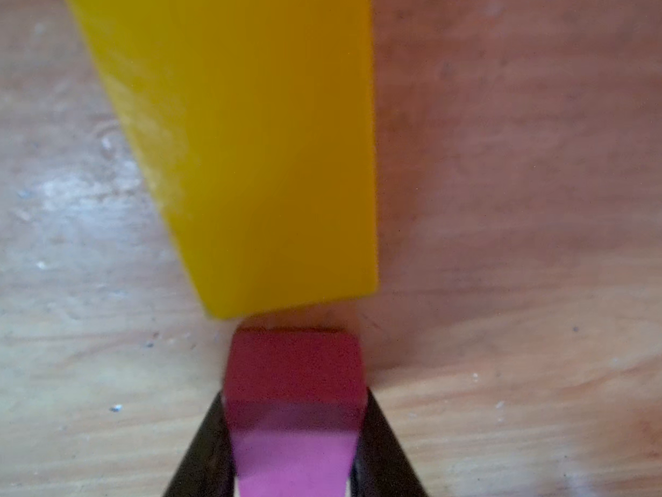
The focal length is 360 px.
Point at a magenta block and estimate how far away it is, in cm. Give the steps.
Location: (292, 385)
Endpoints: (227, 423), (361, 423)
Apparent size = 361 - 227 = 134 px
True size ≈ 2.9 cm
Depth = focal length * true size / apparent size = 360 * 2.9 / 134 = 7.8 cm
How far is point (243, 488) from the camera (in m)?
0.090
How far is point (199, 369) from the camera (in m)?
0.091
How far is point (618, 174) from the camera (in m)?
0.066
